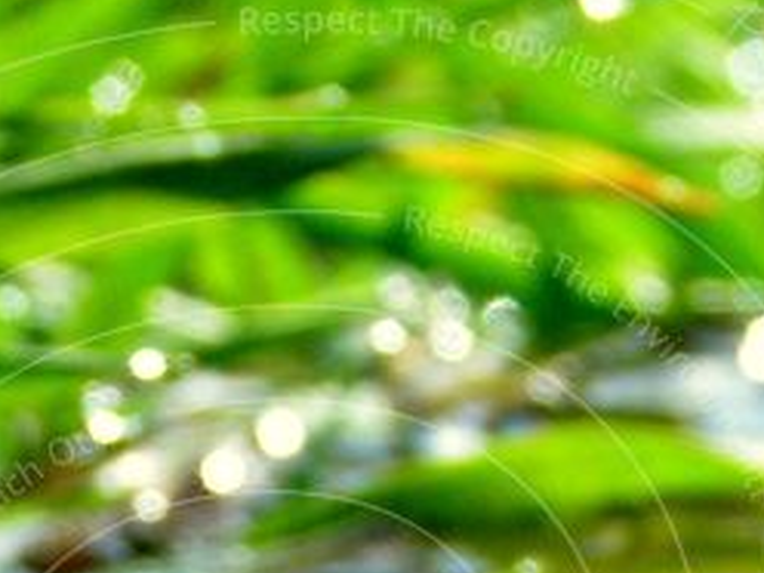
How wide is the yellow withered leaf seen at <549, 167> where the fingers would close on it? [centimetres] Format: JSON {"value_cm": 0.8}
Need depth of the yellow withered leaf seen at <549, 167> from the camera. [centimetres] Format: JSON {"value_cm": 71.7}
